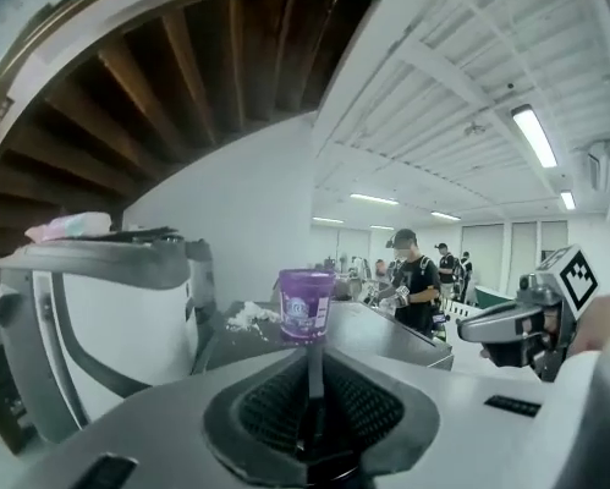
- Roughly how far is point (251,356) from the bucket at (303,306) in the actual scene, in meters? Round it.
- 0.17m
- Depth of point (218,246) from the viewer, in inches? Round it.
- I'd estimate 58in.
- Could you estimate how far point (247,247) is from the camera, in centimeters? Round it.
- It's roughly 156cm from the lens.
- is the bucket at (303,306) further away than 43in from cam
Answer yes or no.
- No
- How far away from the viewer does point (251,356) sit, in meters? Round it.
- About 0.34m from the camera.
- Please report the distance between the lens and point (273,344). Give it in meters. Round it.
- Its depth is about 0.40m.
